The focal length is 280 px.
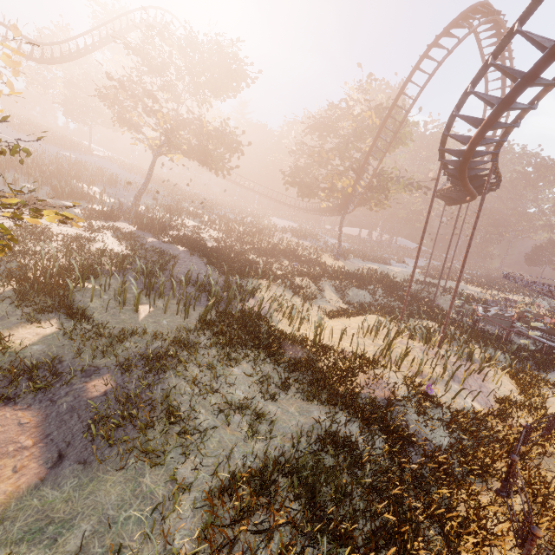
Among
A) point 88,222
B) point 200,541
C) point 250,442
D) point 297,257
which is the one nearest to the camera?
point 200,541

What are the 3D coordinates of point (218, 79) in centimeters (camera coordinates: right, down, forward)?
(-474, -1603, 2245)

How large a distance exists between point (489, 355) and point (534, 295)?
32.4 meters

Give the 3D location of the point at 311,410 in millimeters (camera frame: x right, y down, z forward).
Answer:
(956, 3714, 7742)

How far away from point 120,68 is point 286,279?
54630 mm

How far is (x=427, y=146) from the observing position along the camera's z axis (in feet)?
261

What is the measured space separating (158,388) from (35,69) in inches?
2718

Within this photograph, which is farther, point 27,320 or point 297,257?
point 297,257

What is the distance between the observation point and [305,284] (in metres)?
21.2

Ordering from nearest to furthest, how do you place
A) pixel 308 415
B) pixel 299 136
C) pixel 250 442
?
pixel 250 442 < pixel 308 415 < pixel 299 136

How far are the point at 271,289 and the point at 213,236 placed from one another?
11050mm

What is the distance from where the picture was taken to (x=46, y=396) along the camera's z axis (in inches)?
220

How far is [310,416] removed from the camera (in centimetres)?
748

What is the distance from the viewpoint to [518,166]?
77.2 m

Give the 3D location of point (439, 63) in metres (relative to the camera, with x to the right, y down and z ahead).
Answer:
(12.14, -16.04, 20.83)

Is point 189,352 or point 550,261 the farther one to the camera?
point 550,261

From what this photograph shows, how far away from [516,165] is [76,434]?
105955 mm

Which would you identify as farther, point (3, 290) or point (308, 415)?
point (3, 290)

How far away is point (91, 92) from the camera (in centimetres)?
4531

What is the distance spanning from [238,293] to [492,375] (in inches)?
478

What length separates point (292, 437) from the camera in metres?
6.14

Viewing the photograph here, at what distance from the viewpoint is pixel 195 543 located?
373cm

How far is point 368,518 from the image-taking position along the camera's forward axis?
516 centimetres
